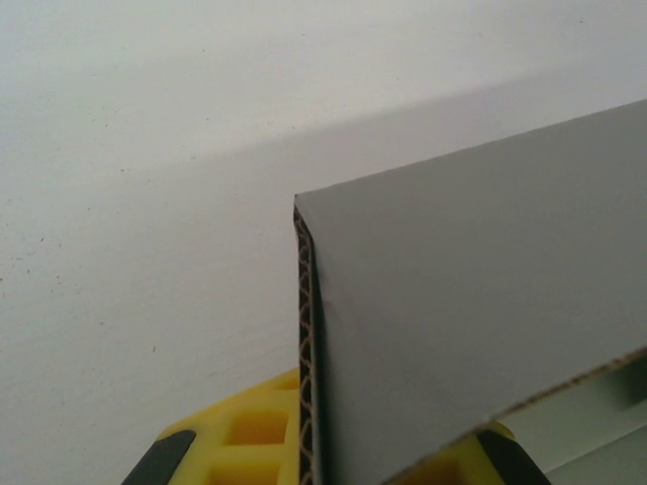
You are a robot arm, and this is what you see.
pixel x=489, y=34 camera depth: 21.8cm
camera proximity pixel x=181, y=403 vs pixel x=239, y=426: pixel x=239, y=426
farther target (pixel x=382, y=382, pixel x=40, y=251): pixel x=40, y=251
pixel x=435, y=346 depth (from camera): 8.2cm
3D distance between pixel x=213, y=431 and pixel x=435, y=346: 4.6cm
pixel x=181, y=403 / pixel x=489, y=34 distance: 23.6cm
pixel x=213, y=431 distance from viewpoint: 6.9cm
